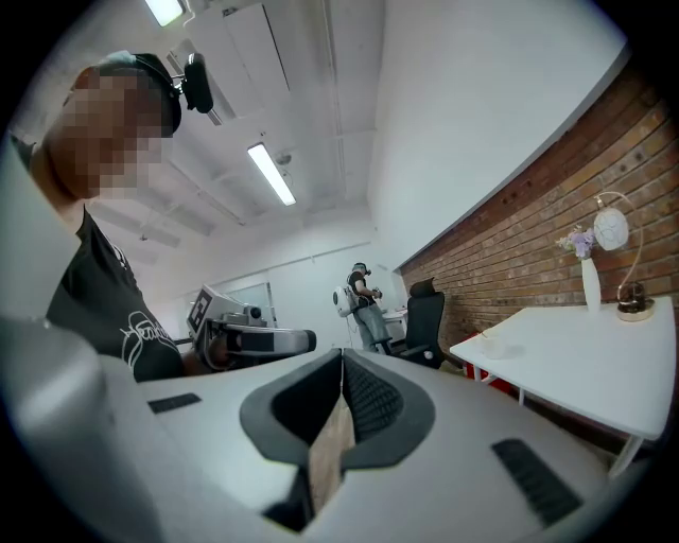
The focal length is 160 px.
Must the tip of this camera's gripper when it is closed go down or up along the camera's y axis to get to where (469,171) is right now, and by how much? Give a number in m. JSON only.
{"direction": "up", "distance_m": 0.644}

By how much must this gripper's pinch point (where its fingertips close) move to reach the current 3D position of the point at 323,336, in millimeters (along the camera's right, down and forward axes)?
(-342, 1257, 2902)

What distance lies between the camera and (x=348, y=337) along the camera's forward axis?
2.97m

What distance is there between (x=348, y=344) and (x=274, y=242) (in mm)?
2653

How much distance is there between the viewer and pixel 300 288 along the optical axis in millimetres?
3195

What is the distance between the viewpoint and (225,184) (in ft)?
7.30

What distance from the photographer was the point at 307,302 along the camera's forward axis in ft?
10.31

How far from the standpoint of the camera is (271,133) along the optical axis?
1.61 meters

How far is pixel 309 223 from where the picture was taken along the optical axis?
11.080 feet

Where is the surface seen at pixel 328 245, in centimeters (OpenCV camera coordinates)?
(-25.8, -51.3, 328.5)

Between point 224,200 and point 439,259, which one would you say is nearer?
point 439,259

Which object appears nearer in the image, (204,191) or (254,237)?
(204,191)

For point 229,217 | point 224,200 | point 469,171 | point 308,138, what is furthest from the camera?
point 229,217

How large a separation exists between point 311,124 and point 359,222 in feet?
6.73

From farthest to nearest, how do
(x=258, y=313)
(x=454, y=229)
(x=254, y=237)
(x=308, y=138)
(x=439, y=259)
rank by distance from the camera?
(x=254, y=237) → (x=308, y=138) → (x=439, y=259) → (x=454, y=229) → (x=258, y=313)

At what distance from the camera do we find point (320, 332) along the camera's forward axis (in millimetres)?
3025

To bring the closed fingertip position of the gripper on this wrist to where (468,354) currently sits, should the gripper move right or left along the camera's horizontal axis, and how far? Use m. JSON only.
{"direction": "right", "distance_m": 0.544}

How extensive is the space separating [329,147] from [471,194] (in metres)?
2.05

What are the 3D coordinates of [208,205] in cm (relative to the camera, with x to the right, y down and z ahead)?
(-272.5, -134.2, 261.8)

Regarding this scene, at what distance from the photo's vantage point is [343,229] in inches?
130.54

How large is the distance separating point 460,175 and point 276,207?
3.42 meters

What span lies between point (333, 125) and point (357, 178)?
3.730ft

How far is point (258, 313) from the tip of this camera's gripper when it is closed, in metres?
0.17

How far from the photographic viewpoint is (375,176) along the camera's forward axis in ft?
7.87

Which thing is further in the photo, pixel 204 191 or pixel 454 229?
pixel 204 191

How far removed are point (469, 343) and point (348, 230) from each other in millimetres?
2982

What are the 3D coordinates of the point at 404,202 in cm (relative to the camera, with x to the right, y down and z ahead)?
(73.8, -78.9, 170.0)
